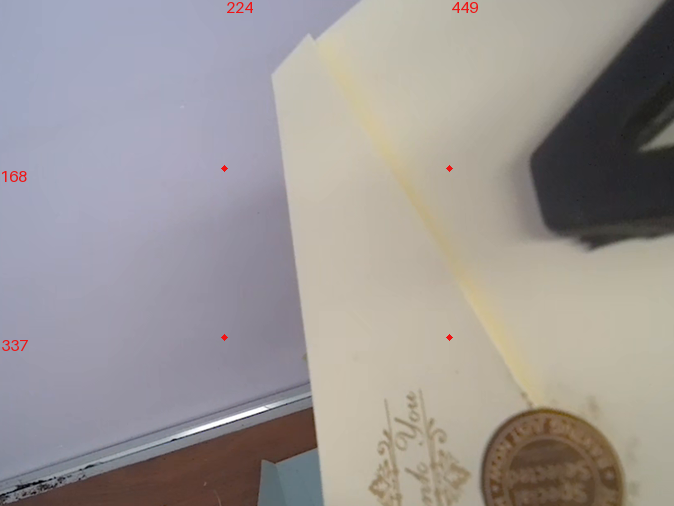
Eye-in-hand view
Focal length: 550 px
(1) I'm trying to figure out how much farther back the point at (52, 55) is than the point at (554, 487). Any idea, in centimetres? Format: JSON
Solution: {"estimate_cm": 25.9}
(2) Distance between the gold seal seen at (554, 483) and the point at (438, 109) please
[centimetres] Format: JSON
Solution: {"estimate_cm": 7.6}
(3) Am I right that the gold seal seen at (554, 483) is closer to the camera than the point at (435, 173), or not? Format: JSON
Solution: {"estimate": true}
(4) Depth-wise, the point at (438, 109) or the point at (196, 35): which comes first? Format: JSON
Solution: {"estimate": "point at (438, 109)"}
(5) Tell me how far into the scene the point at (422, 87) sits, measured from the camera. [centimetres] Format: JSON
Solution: {"estimate_cm": 13.5}
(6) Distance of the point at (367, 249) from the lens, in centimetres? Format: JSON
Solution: {"estimate_cm": 13.2}
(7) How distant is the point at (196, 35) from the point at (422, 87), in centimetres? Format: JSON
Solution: {"estimate_cm": 26.9}
